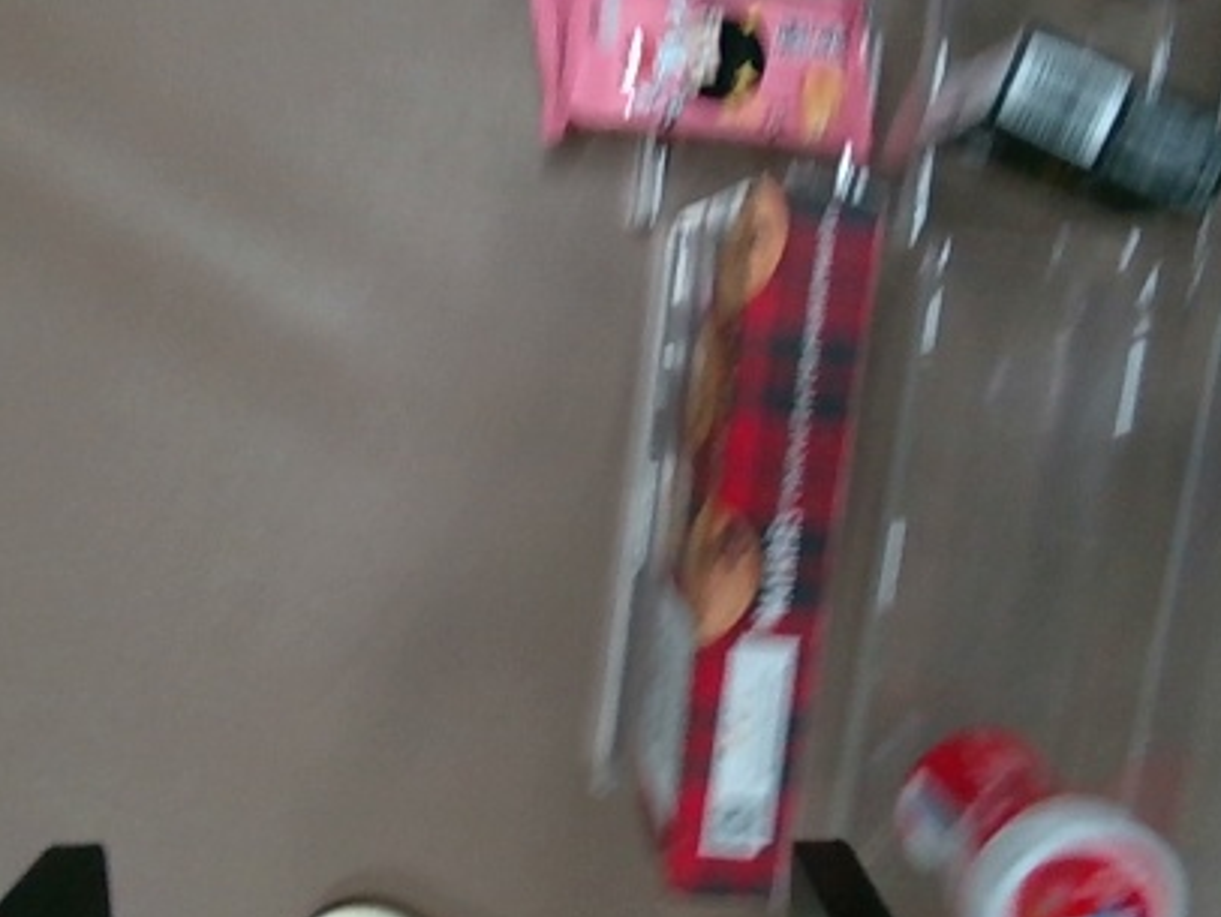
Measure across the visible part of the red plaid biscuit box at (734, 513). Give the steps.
Physical size ≈ 23.4 cm
Endpoints: (681, 889), (782, 183)
Size in the image = √((782 − 681)² + (889 − 183)²) = 713 px
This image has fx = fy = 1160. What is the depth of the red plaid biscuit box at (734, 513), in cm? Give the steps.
Distance from the camera = focal length × physical size ÷ size in the image = 1160 × 23.4 ÷ 713 = 38.1 cm
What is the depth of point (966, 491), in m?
0.475
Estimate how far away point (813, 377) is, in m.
0.366
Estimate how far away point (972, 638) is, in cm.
48.4
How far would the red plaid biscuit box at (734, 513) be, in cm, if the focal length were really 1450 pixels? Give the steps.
Distance from the camera = focal length × physical size ÷ size in the image = 1450 × 23.4 ÷ 713 = 47.6 cm
